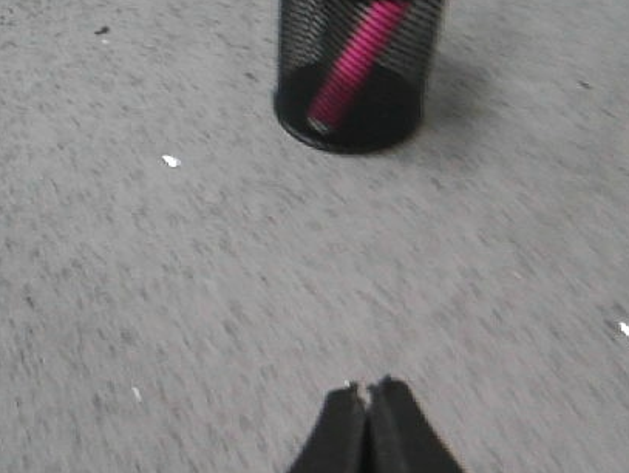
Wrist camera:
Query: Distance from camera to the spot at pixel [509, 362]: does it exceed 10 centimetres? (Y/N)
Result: Y
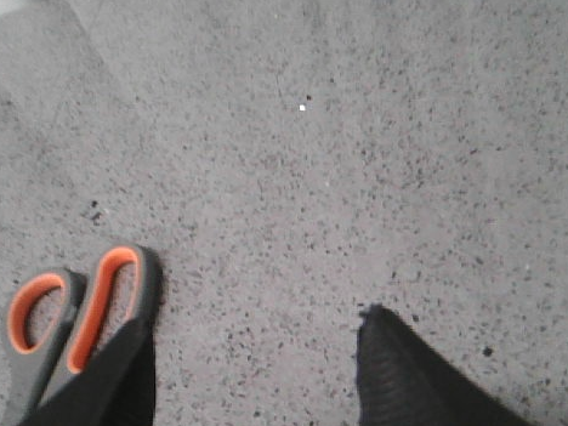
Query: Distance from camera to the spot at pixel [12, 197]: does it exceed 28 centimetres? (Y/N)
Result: Y
